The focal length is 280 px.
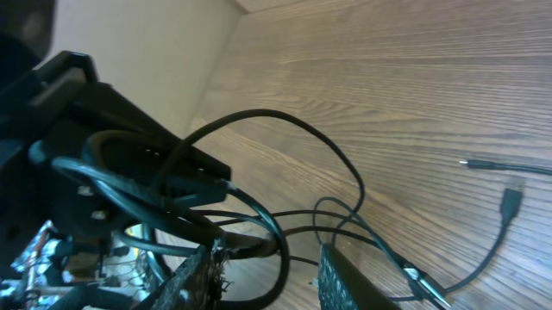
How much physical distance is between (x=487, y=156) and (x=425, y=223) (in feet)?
0.342

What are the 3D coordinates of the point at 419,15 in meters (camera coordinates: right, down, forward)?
(0.234, -0.222, 0.444)

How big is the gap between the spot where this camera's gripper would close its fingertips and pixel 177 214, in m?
0.041

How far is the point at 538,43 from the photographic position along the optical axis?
31.8cm

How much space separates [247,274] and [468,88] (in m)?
0.466

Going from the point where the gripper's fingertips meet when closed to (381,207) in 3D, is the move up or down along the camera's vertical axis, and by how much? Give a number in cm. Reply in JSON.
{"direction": "down", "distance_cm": 4.1}

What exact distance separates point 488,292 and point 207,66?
901mm

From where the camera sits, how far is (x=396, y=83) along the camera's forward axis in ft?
1.427

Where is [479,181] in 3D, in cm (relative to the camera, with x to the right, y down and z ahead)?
(23.4, 3.2, 31.5)

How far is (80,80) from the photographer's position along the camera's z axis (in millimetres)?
147

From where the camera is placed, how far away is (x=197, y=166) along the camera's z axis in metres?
0.137

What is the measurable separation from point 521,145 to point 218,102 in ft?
2.365

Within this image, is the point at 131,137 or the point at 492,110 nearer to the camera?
the point at 131,137

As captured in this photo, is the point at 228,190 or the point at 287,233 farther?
the point at 287,233

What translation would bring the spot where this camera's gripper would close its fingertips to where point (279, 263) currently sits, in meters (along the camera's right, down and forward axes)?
(0.009, 0.154, 0.387)

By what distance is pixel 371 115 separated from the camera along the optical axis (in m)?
0.448

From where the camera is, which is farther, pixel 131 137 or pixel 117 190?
pixel 131 137

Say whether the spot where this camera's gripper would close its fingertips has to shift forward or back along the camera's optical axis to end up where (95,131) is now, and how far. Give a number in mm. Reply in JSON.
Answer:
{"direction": "forward", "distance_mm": 32}

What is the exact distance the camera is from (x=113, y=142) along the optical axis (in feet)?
0.390

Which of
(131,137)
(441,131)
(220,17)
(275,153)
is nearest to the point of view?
(131,137)

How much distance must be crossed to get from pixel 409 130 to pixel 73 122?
392 mm

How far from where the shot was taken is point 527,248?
27.0cm

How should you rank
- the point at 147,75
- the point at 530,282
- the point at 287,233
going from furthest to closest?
the point at 147,75, the point at 287,233, the point at 530,282

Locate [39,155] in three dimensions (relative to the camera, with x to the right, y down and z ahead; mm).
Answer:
(-88, 1, 104)

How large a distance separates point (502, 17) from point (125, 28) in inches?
33.26

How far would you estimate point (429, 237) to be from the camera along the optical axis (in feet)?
1.091

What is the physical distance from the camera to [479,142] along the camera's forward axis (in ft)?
1.074
